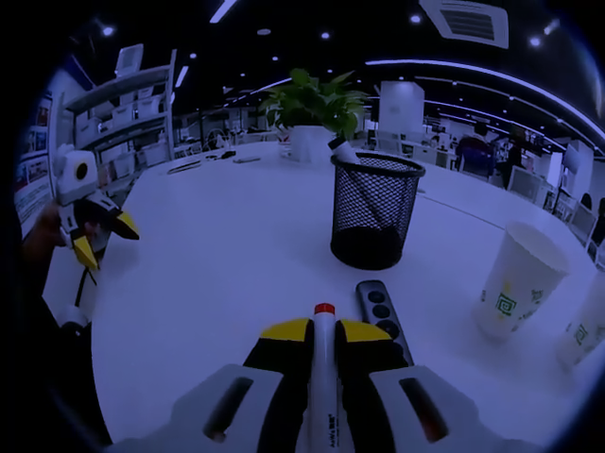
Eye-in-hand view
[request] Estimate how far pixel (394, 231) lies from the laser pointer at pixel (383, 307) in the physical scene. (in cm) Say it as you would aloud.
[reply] seven centimetres
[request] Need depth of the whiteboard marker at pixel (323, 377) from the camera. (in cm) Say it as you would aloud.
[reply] eight centimetres
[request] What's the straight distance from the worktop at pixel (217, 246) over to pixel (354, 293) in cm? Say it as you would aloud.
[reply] sixteen centimetres
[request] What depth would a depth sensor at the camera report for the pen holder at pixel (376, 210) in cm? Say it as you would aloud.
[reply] sixteen centimetres
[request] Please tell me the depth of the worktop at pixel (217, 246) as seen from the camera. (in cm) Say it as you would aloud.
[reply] twenty-two centimetres
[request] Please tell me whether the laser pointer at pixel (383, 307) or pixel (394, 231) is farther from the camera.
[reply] pixel (394, 231)
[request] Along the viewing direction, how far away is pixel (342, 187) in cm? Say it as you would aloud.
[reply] seventeen centimetres
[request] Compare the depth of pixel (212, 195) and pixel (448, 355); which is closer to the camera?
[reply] pixel (448, 355)
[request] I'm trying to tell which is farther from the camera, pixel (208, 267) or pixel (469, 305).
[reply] pixel (208, 267)
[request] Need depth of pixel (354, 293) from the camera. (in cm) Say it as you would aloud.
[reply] sixteen centimetres
